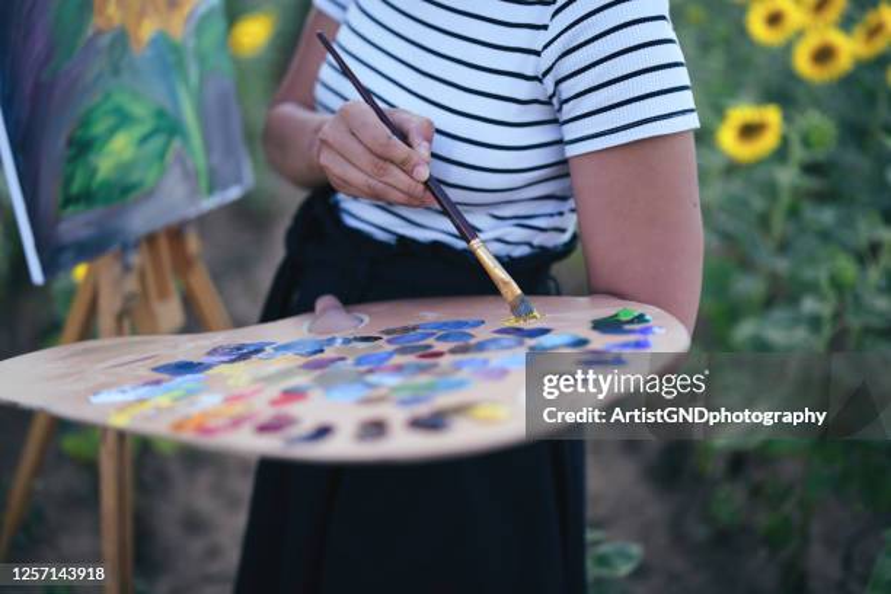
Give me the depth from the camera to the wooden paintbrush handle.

97.2 cm

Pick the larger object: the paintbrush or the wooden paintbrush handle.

the paintbrush

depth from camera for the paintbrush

96.4 cm

